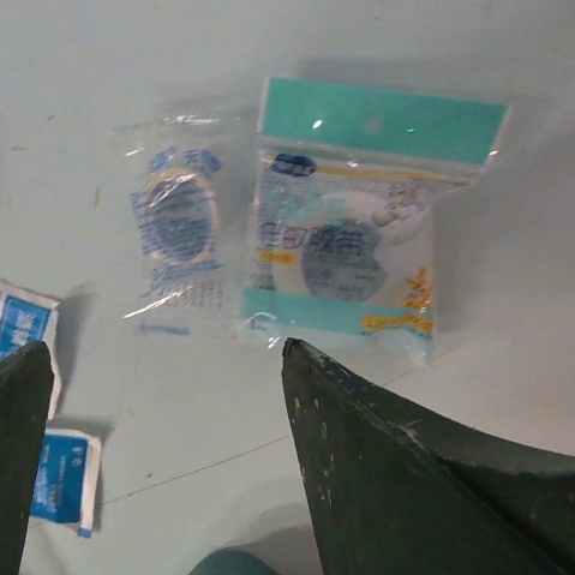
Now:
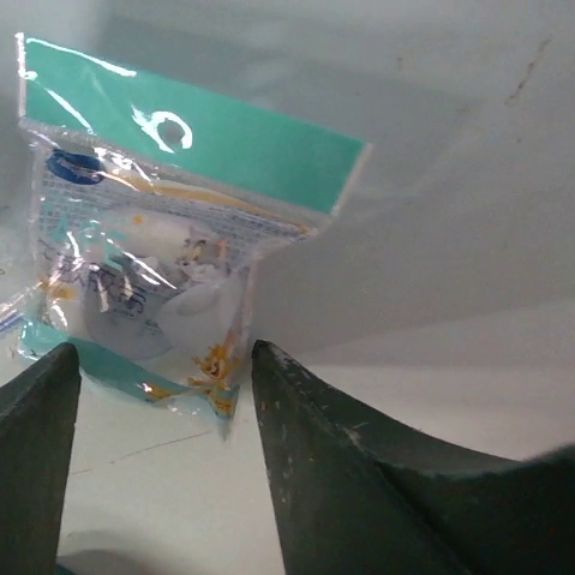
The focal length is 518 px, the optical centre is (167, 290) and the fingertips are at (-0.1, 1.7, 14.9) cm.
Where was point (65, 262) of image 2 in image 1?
[289, 232]
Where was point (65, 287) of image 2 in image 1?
[289, 253]
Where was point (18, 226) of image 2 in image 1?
[242, 225]
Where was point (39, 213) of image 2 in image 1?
[263, 204]
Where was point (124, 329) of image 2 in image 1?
[341, 276]
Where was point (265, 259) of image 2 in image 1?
[445, 202]
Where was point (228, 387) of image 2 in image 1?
[429, 307]
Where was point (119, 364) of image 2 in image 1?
[337, 308]
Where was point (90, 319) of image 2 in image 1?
[309, 276]
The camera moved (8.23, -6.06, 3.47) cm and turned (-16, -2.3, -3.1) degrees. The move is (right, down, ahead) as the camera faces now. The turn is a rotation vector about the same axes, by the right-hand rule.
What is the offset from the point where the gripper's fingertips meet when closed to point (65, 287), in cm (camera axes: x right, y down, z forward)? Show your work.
Match in image 1: (289, 253)
Lens distortion: small
With the camera's turn undone = (289, 253) rotated by (16, 2.3, 3.1) degrees = (325, 107)
Disparity in x = 325 − 65 = 260 px
Pixels from centre = 325 − 167 = 158 px
Depth = (focal length × move right − pixels from centre × move ahead) ÷ disparity = (518 × 8.23 − 158 × 3.47) ÷ 260 = (4263.14 − 548.26) ÷ 260 = 3714.88 ÷ 260 = 14.3 cm
Right of the camera = (x − centre x) × depth ÷ focal length = (65 − 167) × 14.3 ÷ 518 = -2.8 cm
Down from the camera = (y − centre y) × depth ÷ focal length = (287 − 290) × 14.3 ÷ 518 = -0.1 cm
From the fingertips = (right, down, depth) − fingertips = (-2.8, -0.1, 14.3) − (-0.1, 1.7, 14.9) = (-2.7, -1.8, -0.6) cm
Between the fingers? maybe
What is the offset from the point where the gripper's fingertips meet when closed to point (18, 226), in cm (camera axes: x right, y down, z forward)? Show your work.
Match in image 1: (242, 225)
Lens distortion: small
With the camera's turn undone = (242, 225) rotated by (16, 2.3, 3.1) degrees = (278, 73)
Disparity in x = 278 − 18 = 260 px
Pixels from centre = 278 − 167 = 111 px
Depth = (focal length × move right − pixels from centre × move ahead) ÷ disparity = (518 × 8.23 − 111 × 3.47) ÷ 260 = (4263.14 − 385.17) ÷ 260 = 3877.97 ÷ 260 = 14.9 cm
Right of the camera = (x − centre x) × depth ÷ focal length = (18 − 167) × 14.9 ÷ 518 = -4.3 cm
Down from the camera = (y − centre y) × depth ÷ focal length = (226 − 290) × 14.9 ÷ 518 = -1.8 cm
From the fingertips = (right, down, depth) − fingertips = (-4.3, -1.8, 14.9) − (-0.1, 1.7, 14.9) = (-4.2, -3.5, 0.0) cm
Between the fingers? no
